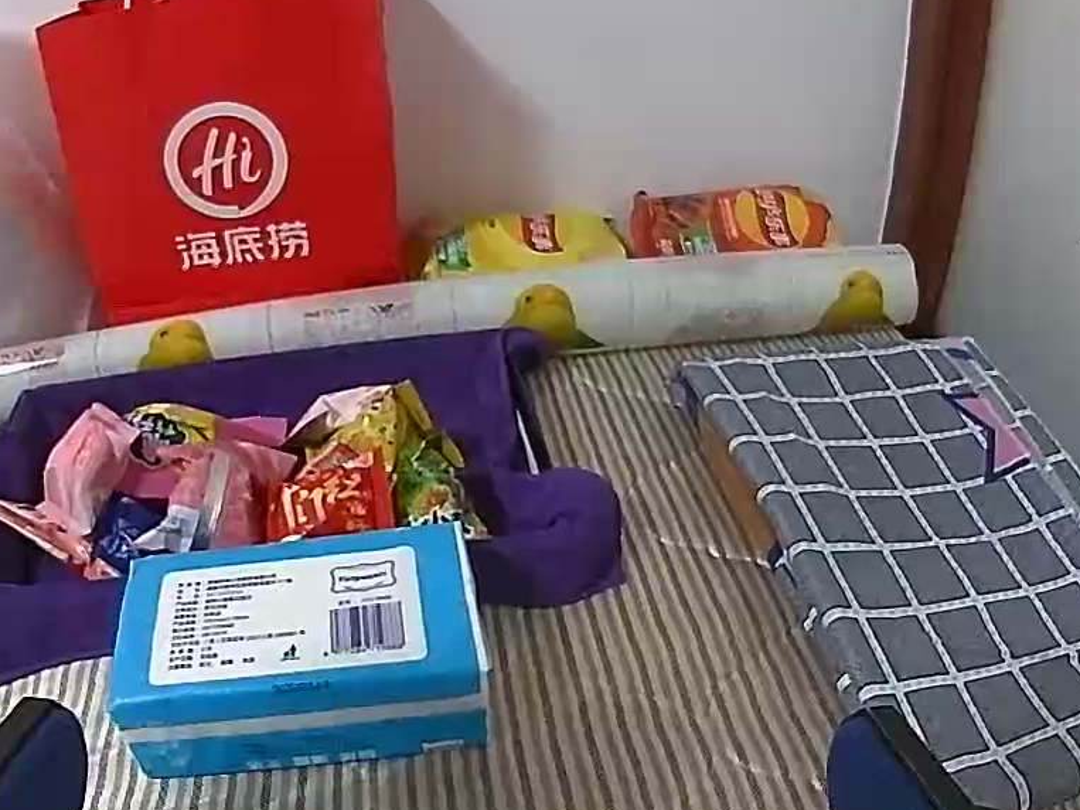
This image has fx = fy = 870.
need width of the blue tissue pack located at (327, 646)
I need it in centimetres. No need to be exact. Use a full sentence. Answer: The width of the blue tissue pack located at (327, 646) is 10 centimetres.
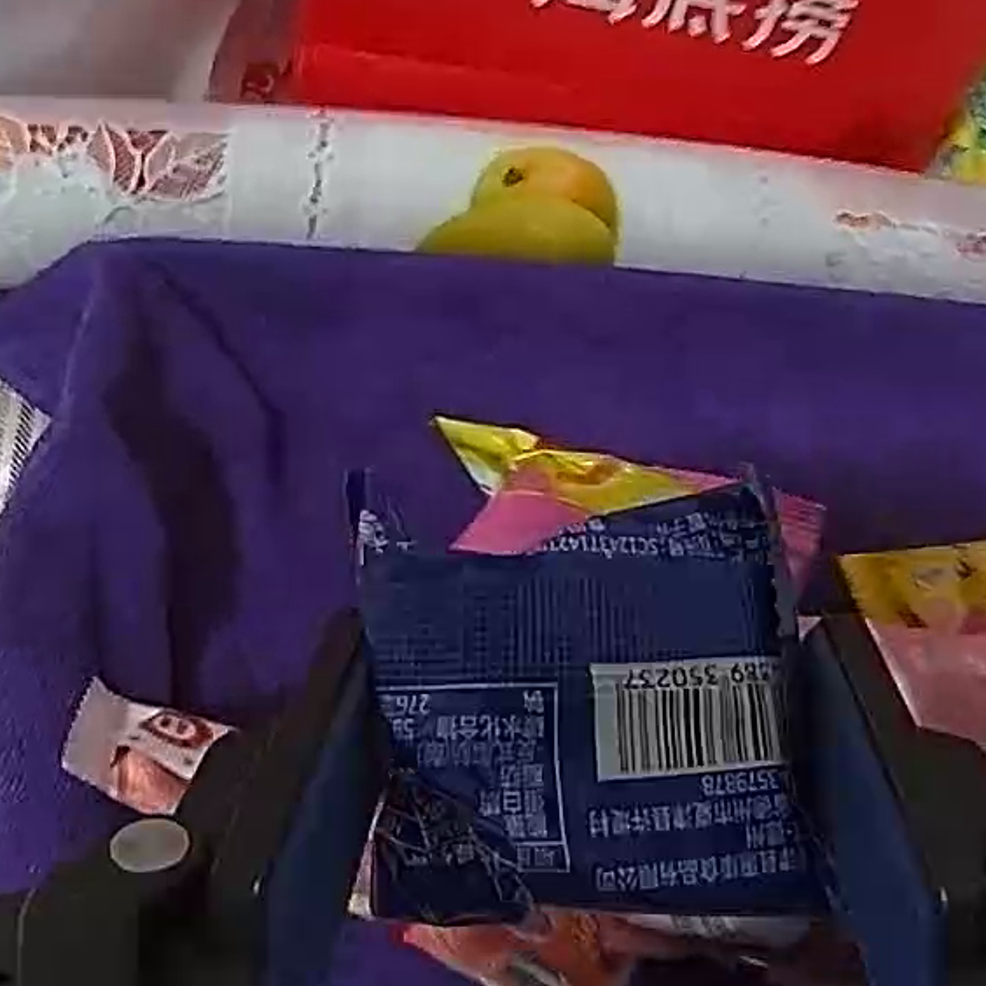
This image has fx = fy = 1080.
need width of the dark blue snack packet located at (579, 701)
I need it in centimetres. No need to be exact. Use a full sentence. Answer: The width of the dark blue snack packet located at (579, 701) is 4 centimetres.
